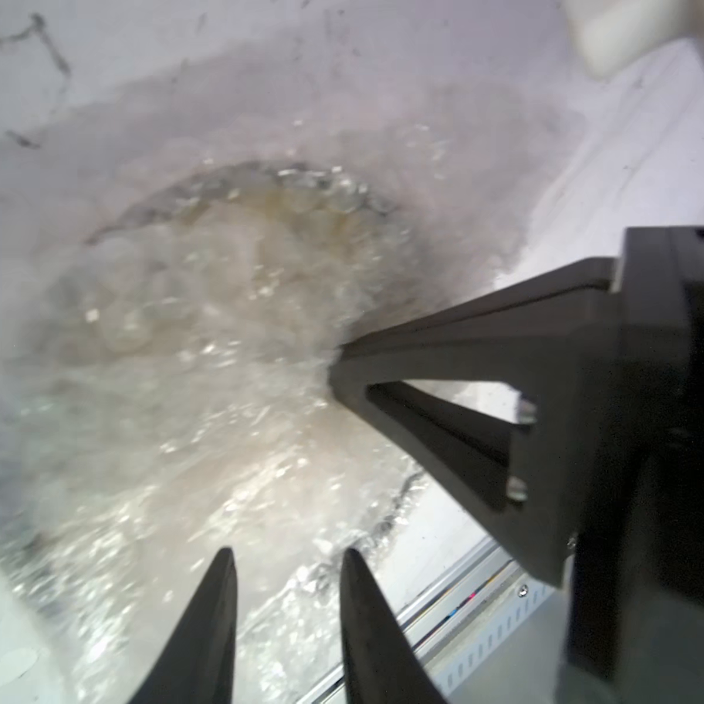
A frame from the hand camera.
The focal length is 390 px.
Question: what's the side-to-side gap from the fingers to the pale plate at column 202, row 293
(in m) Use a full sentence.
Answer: With respect to the gripper tips, the lateral displacement of the pale plate at column 202, row 293 is 0.027 m left.

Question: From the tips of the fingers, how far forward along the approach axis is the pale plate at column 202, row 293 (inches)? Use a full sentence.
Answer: Along where the gripper points, the separation between its tips and the pale plate at column 202, row 293 is 1.7 in.

